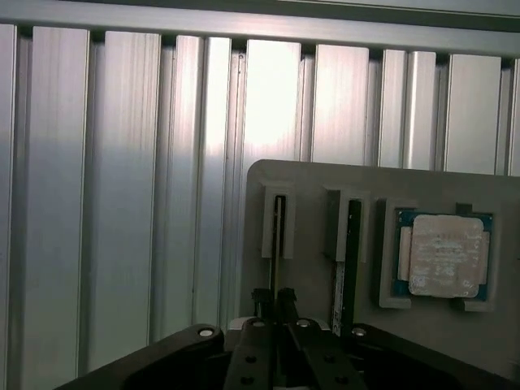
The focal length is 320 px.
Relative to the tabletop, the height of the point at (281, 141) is 0.0 inches.
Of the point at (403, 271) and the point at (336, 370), the point at (336, 370) is higher.
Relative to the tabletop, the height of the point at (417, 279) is 0.8 inches.
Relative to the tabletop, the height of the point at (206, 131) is 0.0 inches.
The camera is 7.2 inches above the tabletop.
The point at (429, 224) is 0.9 inches above the tabletop.
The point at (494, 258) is 0.8 inches above the tabletop.
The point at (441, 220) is 0.9 inches above the tabletop.
